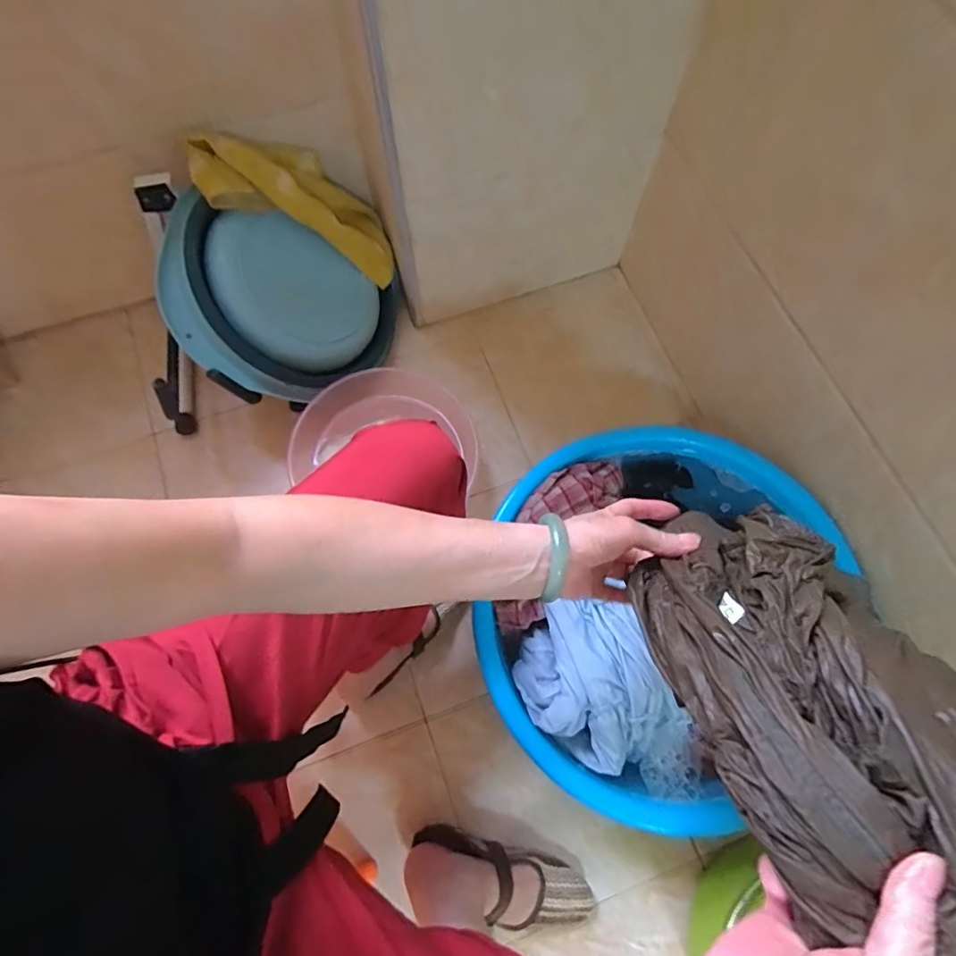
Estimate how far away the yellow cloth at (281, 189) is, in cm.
84.1
